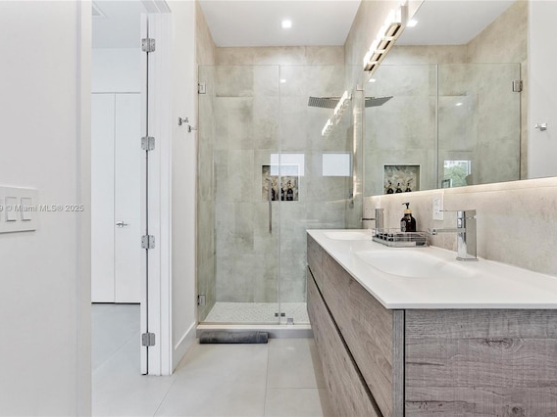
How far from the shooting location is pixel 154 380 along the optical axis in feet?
6.90

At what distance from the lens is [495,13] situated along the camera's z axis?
1217 millimetres

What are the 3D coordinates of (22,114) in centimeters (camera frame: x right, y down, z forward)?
(-68, -25, 89)

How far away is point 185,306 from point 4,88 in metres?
2.03

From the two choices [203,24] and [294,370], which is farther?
[203,24]

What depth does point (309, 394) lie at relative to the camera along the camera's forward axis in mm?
1940

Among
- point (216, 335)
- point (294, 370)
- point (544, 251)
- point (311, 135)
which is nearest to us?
point (544, 251)

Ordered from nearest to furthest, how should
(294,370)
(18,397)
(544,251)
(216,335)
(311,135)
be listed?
(18,397) → (544,251) → (294,370) → (216,335) → (311,135)

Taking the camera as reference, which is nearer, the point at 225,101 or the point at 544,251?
the point at 544,251

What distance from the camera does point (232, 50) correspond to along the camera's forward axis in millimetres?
3698

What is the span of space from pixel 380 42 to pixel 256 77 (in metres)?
1.24

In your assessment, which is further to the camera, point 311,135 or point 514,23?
point 311,135

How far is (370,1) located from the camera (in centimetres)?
271

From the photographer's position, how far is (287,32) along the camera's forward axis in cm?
341

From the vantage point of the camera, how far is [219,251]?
10.6 ft

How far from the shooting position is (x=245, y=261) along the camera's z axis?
3240 millimetres

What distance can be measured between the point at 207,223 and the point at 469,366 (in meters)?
2.60

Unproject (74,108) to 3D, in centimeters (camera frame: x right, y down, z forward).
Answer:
(-68, -33, 110)

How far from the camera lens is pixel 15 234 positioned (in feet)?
2.84

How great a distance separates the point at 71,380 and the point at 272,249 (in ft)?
7.33

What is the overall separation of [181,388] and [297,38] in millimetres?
3308

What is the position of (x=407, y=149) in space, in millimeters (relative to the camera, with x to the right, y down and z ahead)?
(772, -355, 2044)

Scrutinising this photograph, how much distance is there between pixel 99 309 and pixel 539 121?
152 inches
